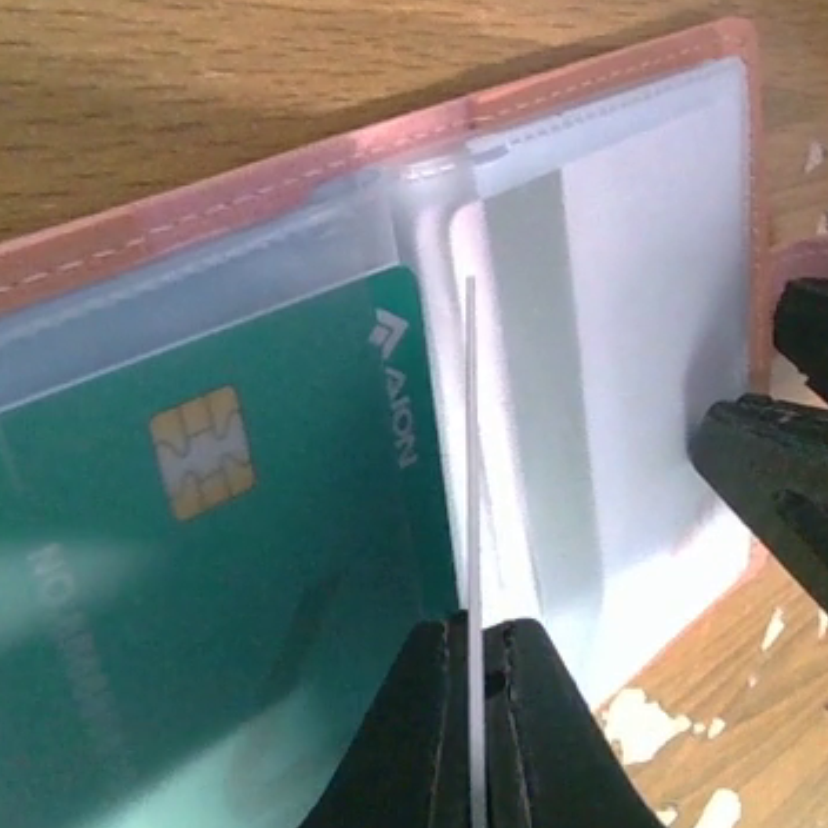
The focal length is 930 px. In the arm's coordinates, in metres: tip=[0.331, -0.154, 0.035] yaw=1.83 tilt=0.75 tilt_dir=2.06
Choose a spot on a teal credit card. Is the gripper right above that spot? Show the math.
Teal credit card: pixel (144, 584)
Where the gripper would land: (402, 624)
Offset right in the picture ≈ -0.028 m
Offset up in the picture ≈ 0.016 m
Picture right, in the arm's axes = (cos(yaw), sin(yaw)) = (cos(1.83), sin(1.83)) = (-0.256, 0.967)
Picture up, in the arm's axes = (-sin(yaw), cos(yaw)) = (-0.967, -0.256)
Move = offset right * picture right + offset up * picture up = -0.028 * (-0.256, 0.967) + 0.016 * (-0.967, -0.256) = (-0.008, -0.031) m
Target = tip + move = (0.331, -0.154) + (-0.008, -0.031) = (0.323, -0.185) m
Length of the move = sqrt((-0.008)^2 + (-0.031)^2) = 0.032 m
Lined up (within 0.02 m)? 0.032 >= 0.02, so no
